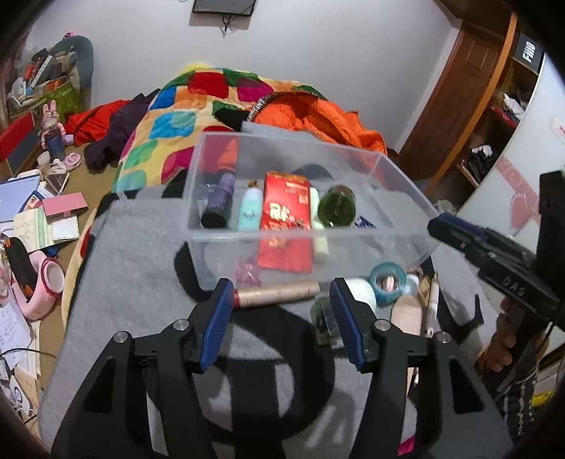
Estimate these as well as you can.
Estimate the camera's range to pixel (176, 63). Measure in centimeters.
106.8 centimetres
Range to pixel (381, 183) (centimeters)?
29.6 centimetres
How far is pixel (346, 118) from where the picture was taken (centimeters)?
52.9 centimetres
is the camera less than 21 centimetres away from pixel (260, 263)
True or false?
True
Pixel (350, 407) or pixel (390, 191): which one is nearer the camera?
Pixel (350, 407)
